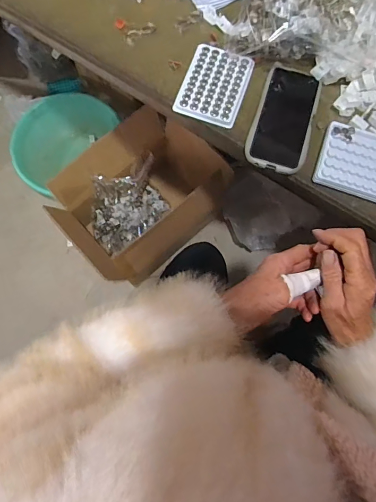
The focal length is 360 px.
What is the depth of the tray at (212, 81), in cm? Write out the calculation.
Edge pixels: (223, 49), (199, 120)
Actual size ≈ 11.5 cm
Size in the image = √((223 - 199)² + (120 - 49)²) = 75 px
Depth = focal length × actual size / size in the image = 360 × 11.5 / 75 = 55.2 cm
